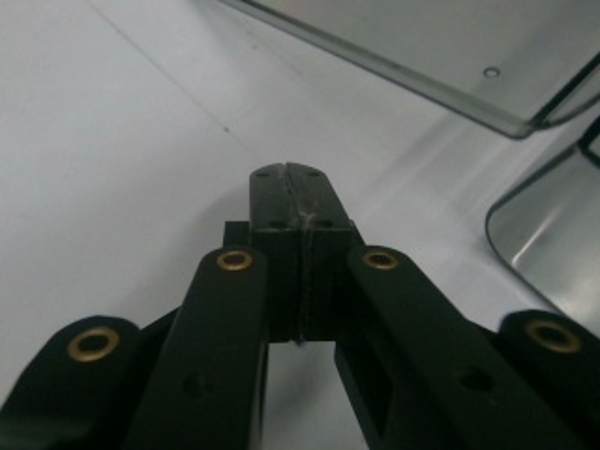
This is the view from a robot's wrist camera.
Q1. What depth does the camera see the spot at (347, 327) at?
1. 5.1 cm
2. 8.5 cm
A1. 2.

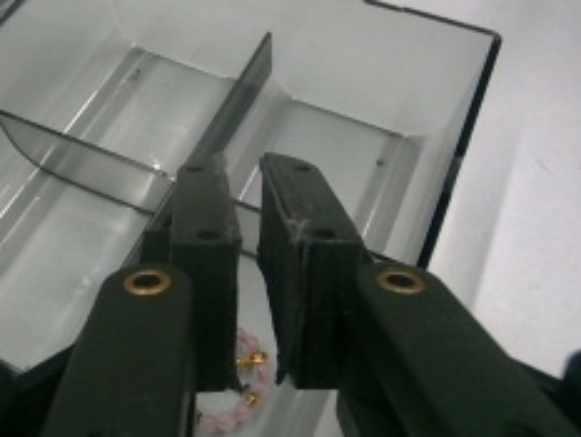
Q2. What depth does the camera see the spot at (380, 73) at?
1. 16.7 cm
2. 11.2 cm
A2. 1.

